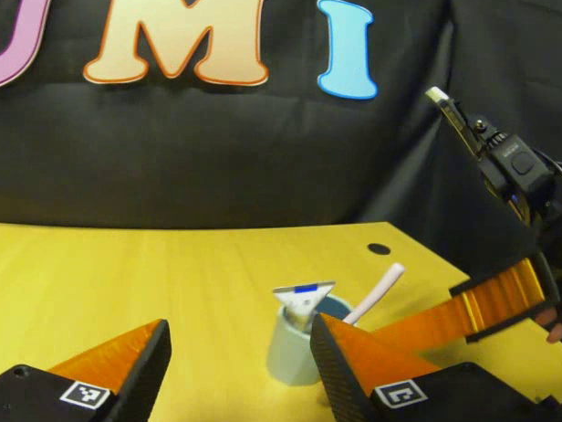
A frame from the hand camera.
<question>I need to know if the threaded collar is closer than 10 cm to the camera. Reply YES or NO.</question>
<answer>I don't see a threaded collar.</answer>
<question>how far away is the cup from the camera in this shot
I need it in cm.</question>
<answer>Somewhere near 24.6 cm.</answer>
